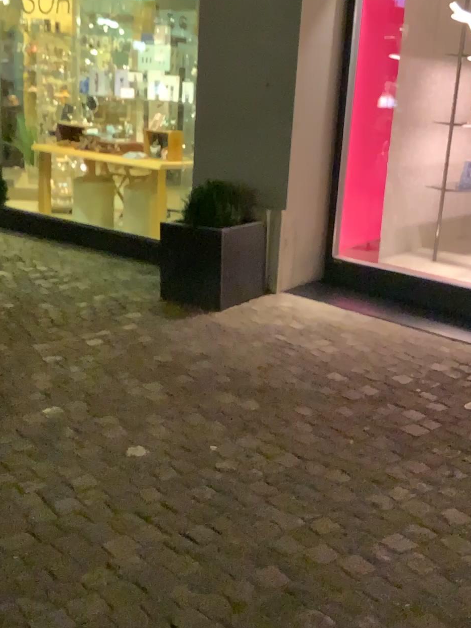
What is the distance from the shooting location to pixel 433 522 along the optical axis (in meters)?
2.70

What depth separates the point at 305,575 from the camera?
2.40m

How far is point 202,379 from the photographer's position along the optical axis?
12.8 ft

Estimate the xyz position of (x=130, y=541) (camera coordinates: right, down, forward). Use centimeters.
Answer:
(-33, 71, 254)

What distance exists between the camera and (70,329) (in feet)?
14.8

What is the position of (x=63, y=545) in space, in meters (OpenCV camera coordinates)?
(-0.53, 0.71, 2.50)

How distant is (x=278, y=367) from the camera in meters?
4.10

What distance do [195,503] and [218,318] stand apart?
2.22 metres

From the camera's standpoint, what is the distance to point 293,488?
2905 mm

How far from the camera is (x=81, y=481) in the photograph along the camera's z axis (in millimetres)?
2898

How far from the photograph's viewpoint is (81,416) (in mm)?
3418

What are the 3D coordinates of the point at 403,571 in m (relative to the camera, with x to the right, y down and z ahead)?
(0.50, 0.77, 2.43)

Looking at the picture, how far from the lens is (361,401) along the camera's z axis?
12.2ft
